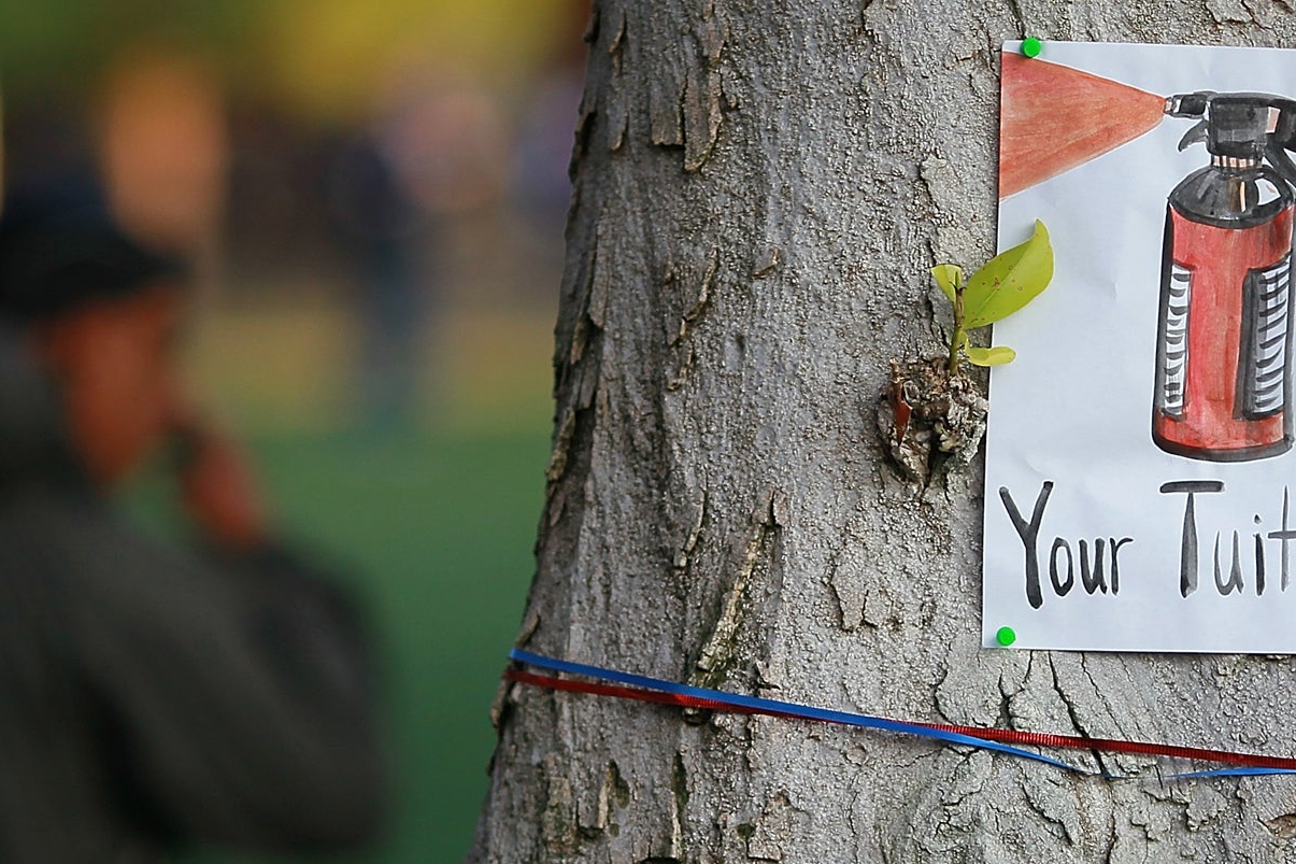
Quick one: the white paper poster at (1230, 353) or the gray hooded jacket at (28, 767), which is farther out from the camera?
It's the gray hooded jacket.
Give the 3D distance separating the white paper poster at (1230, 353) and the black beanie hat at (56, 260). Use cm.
Roughly 164.9 cm in a straight line.
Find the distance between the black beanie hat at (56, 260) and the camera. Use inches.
Approximately 120.5 in.
